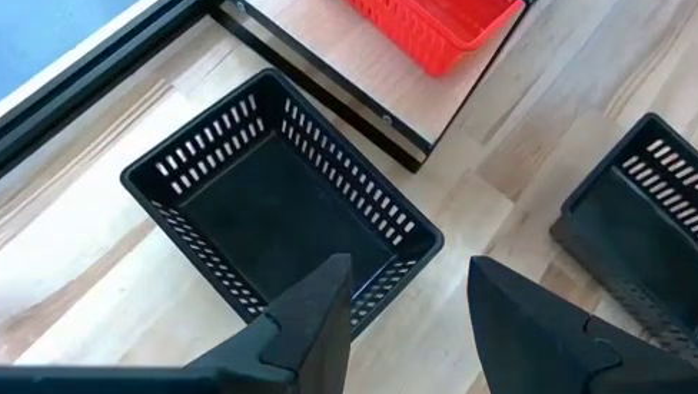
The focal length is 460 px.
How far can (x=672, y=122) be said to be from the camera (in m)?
0.38

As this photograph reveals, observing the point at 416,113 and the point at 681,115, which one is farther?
the point at 681,115

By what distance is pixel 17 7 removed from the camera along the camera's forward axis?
1415 millimetres

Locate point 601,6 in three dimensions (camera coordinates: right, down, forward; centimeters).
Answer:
(23.7, -17.8, 41.8)

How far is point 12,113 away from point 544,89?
39.2 centimetres

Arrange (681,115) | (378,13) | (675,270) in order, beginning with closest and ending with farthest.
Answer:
(378,13), (675,270), (681,115)

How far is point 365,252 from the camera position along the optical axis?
31.9cm

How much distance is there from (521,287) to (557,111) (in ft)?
1.10

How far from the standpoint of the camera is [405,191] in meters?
0.34

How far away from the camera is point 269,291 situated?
0.30m

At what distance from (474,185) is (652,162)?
0.447 feet

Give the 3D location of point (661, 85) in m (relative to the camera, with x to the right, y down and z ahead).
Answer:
(0.280, -0.100, 0.395)

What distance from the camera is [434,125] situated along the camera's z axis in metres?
0.31

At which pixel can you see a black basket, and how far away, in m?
(279, 208), 0.324 m

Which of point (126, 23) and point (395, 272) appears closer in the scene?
point (395, 272)

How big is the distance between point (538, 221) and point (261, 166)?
20.9cm

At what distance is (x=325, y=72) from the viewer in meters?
0.33

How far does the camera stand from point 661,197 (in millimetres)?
345
